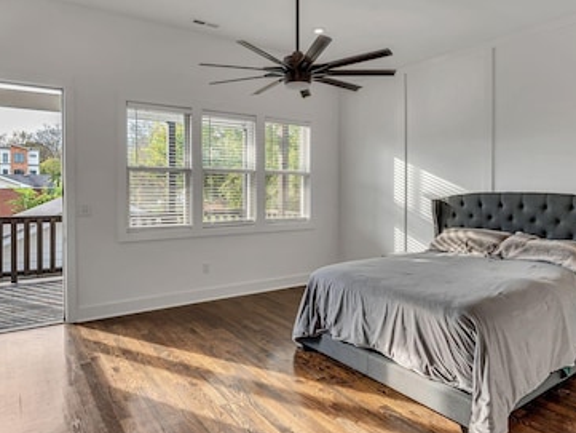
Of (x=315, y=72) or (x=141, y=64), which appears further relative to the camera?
(x=141, y=64)

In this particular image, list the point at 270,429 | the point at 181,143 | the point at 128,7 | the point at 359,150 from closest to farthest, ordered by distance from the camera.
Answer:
1. the point at 270,429
2. the point at 128,7
3. the point at 181,143
4. the point at 359,150

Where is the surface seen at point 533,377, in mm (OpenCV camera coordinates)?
(1384, 906, 2509)

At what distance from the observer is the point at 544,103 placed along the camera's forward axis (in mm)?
3978

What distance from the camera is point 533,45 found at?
13.2 ft

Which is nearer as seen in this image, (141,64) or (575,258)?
(575,258)

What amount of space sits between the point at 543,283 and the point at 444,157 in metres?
2.30

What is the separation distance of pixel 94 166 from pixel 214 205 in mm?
1393

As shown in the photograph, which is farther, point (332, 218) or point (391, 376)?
point (332, 218)

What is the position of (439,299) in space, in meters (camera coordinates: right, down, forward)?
(0.88, 0.48, 2.55)

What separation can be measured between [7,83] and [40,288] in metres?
2.93

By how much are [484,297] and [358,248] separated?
135 inches

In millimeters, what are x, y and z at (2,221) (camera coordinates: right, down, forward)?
(-4062, 59, 5764)

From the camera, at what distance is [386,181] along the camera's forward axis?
5450mm

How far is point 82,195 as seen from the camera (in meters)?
4.02

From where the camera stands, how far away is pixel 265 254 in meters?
5.35

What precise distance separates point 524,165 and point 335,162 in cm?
247

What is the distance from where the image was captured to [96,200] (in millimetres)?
4102

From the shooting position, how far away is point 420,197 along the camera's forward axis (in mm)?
5078

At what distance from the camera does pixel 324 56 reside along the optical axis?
4.97 m

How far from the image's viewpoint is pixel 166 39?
4426mm

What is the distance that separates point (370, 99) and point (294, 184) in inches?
59.5

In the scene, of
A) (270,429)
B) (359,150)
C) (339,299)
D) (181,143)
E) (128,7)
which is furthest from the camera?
(359,150)
